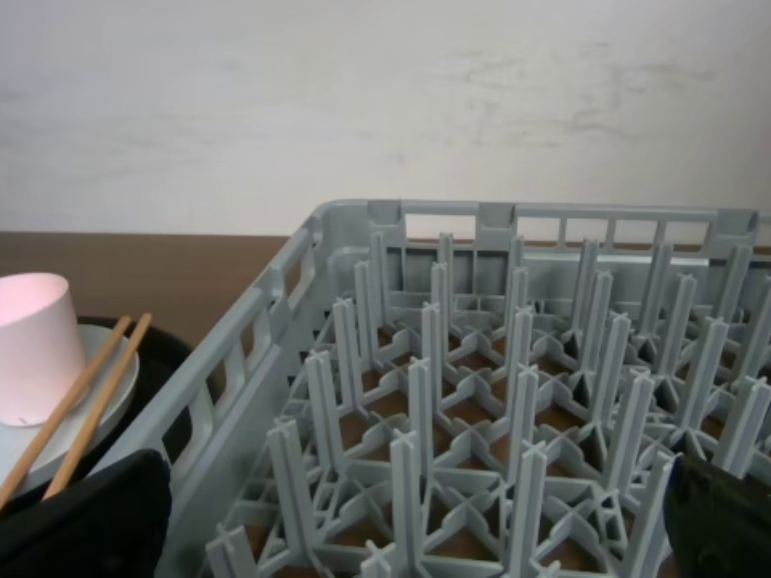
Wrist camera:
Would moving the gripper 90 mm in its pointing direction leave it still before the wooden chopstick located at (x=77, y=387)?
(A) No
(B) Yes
(B)
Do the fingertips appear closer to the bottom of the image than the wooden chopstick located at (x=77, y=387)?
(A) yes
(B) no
(A)
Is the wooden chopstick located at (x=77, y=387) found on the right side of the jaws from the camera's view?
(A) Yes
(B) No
(B)
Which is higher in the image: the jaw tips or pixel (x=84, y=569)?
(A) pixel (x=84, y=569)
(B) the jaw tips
(B)
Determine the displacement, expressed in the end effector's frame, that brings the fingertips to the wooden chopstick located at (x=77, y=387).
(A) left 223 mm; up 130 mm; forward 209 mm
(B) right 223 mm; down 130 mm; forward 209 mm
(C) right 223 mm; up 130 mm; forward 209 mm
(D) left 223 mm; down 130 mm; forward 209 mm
(D)
